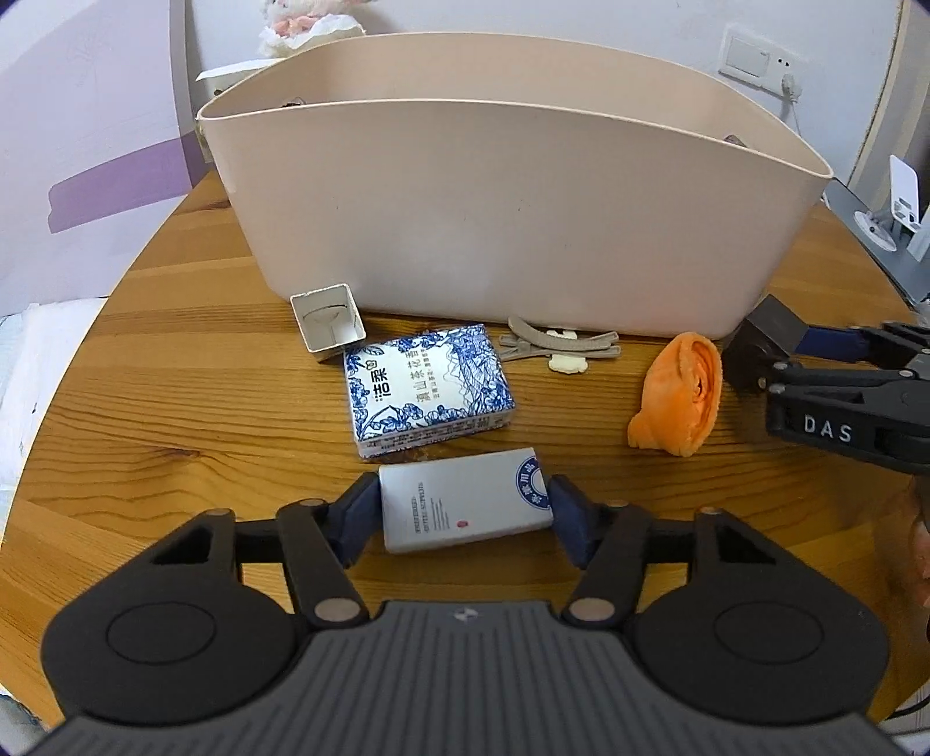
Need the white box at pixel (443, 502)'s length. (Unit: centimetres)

5.5 centimetres.

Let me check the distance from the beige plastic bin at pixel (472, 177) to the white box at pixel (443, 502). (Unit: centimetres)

11.2 centimetres.

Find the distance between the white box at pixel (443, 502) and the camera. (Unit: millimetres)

140 millimetres.

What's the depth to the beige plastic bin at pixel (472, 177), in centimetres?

14.1 centimetres.

